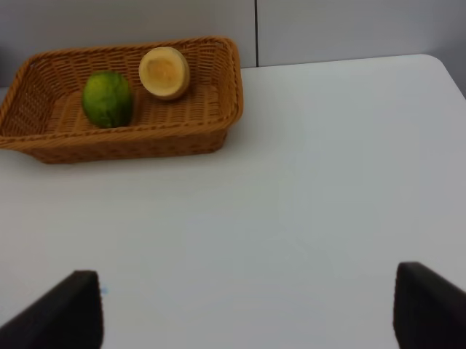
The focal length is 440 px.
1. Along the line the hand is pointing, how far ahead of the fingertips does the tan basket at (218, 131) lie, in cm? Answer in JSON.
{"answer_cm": 38.1}
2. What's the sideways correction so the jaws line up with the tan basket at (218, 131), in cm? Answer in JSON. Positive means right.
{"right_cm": -1.8}
